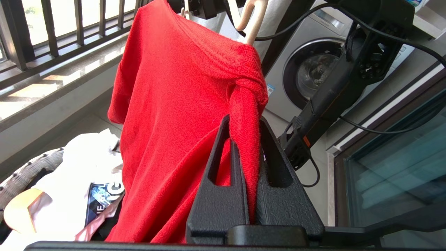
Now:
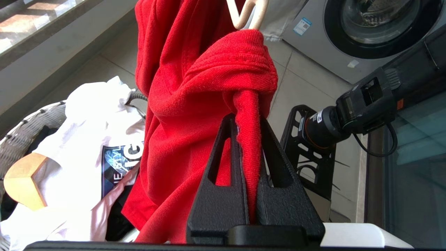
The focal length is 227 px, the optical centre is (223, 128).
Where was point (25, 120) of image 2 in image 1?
[29, 162]
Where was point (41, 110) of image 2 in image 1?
[44, 154]
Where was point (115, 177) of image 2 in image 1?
[98, 208]
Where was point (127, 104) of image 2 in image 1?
[114, 150]
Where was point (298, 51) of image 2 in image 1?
[268, 110]
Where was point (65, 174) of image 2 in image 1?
[56, 205]
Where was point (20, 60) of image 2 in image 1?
[29, 118]
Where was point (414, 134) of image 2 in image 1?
[372, 178]
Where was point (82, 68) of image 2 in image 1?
[77, 124]
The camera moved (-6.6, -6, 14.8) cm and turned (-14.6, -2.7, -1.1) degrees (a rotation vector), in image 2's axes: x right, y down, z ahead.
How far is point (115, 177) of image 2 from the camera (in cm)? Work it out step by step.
Match in image 1: (98, 208)
Lens distortion: small
Corrected for the turn = (98, 208) rotated by (14.6, 2.7, 1.1) degrees = (117, 144)
Parallax in y = 144 - 177 = -33 px
Pixels from centre = 144 - 128 = 16 px
Depth = (focal length * move down - pixels from centre * move ahead) / parallax = (227 * (-6) - 16 * 14.8) / (-33) = (-1362 - 236.8) / (-33) = -1598.8 / (-33) = 48.4 cm
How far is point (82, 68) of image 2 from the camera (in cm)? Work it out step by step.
Match in image 1: (77, 124)
Lens distortion: small
Corrected for the turn = (77, 124) rotated by (14.6, 2.7, 1.1) degrees = (87, 63)
Parallax in x = 87 - 82 = 5 px, too small to triangulate
Depth by eye ≈ 94.0 cm
